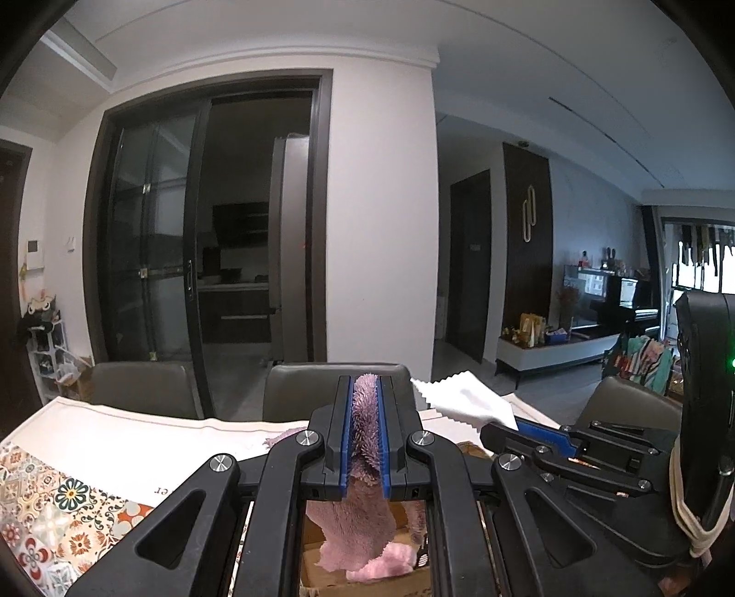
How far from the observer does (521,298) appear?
2453 millimetres

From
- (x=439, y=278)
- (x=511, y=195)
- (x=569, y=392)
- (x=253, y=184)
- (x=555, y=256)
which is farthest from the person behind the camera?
(x=439, y=278)

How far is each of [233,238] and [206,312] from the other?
38.42 inches

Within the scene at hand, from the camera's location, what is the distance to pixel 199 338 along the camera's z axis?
4.552ft

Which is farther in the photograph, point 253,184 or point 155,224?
point 253,184

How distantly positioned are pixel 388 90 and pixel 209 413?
2.156 metres

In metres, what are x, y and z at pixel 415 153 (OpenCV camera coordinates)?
(0.271, -0.844, 1.313)

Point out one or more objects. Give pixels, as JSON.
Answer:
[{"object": "towel", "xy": [362, 505]}, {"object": "open box", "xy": [321, 555]}]

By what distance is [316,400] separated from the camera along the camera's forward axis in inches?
25.46

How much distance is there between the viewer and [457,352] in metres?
3.189

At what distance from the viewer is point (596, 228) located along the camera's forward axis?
8.171ft

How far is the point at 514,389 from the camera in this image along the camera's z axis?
7.085ft

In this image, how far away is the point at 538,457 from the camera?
0.335 ft

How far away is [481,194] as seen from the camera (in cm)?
267.2

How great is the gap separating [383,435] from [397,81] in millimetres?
1766

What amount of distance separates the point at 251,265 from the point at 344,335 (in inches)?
93.39

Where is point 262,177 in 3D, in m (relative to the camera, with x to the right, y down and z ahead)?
(-1.234, -1.630, 2.996)

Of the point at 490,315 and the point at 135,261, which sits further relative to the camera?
the point at 490,315
